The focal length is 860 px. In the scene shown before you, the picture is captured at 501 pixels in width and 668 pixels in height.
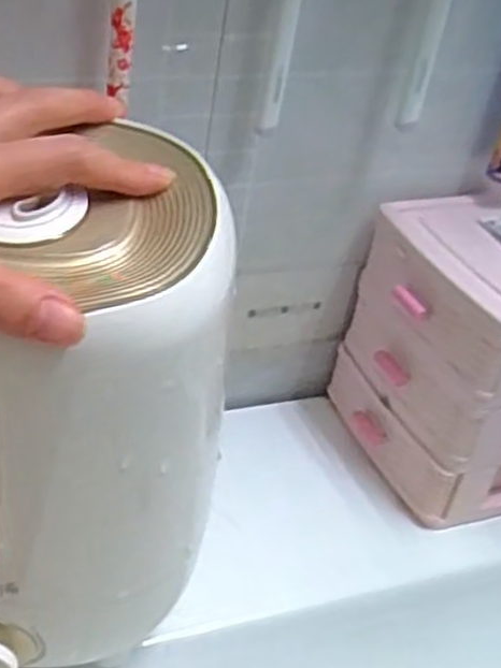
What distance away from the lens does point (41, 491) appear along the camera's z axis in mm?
310

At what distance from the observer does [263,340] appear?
1.899ft

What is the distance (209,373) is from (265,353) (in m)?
0.273

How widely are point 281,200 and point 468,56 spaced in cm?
13.3

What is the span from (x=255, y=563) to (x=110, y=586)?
157 mm

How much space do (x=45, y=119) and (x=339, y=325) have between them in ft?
1.040

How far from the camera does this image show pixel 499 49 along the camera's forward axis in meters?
0.517

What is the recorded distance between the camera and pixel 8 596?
34.1cm

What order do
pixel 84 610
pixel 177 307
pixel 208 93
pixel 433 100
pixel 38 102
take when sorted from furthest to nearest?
pixel 433 100
pixel 208 93
pixel 84 610
pixel 38 102
pixel 177 307

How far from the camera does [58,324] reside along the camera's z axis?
0.265 m

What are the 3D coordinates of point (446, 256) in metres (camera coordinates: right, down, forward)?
(0.109, -0.044, 0.500)

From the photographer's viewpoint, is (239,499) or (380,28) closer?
(380,28)

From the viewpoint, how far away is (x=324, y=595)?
48.5 cm

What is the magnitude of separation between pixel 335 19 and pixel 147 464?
0.276 meters

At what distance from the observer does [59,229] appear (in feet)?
0.995

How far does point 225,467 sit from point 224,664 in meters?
0.131

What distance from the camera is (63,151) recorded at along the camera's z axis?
0.987 ft

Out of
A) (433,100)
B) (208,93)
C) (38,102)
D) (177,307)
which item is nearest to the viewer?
(177,307)

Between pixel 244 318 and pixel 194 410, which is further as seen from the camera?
pixel 244 318

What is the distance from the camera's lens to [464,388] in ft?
1.577

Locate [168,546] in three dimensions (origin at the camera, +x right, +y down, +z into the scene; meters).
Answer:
(-0.034, 0.087, 0.351)

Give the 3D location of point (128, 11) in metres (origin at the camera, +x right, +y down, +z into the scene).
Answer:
(-0.056, -0.147, 0.389)

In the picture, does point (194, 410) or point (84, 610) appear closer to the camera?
point (194, 410)
